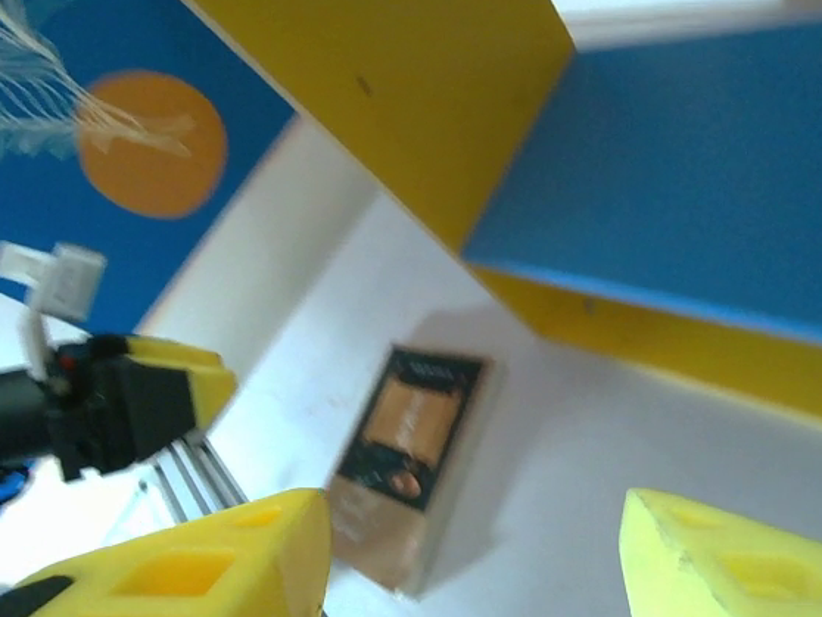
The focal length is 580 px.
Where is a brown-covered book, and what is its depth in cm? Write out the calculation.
Location: (388, 483)
Endpoints: (364, 575), (433, 353)
Span in the image = √((433 − 364)² + (575 − 353)²) = 232 px
True span ≈ 20.4 cm
Depth = focal length × true span / span in the image = 580 × 20.4 / 232 = 51.0 cm
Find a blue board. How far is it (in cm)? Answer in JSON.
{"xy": [741, 178], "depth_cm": 31.3}
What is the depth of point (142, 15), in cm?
61.6
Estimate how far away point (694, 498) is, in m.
0.381
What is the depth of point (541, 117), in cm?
43.8
